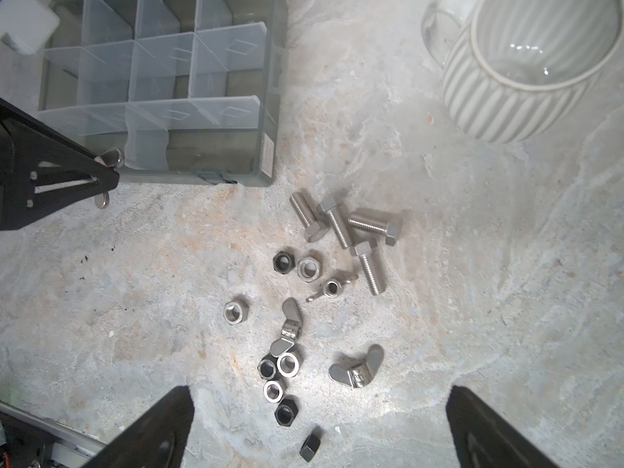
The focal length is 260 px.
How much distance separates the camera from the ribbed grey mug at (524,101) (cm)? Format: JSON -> {"result_cm": 17.8}
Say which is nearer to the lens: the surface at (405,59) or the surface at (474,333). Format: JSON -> {"result": "surface at (474,333)"}
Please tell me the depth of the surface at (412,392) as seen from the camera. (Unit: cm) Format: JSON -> {"result_cm": 24.0}
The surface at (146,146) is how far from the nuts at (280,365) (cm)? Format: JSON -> {"result_cm": 26.8}
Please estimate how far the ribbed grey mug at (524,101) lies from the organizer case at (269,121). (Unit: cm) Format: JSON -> {"result_cm": 20.8}
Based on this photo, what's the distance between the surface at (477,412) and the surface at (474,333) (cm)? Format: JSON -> {"result_cm": 19.4}
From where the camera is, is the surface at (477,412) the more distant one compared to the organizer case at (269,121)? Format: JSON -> {"result": false}
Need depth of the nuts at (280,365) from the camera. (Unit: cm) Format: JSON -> {"result_cm": 26.5}
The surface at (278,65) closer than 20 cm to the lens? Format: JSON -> {"result": false}
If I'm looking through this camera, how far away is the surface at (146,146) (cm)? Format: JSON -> {"result_cm": 30.3}
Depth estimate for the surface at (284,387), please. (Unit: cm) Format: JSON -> {"result_cm": 26.9}
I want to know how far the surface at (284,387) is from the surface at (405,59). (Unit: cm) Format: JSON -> {"result_cm": 33.7}
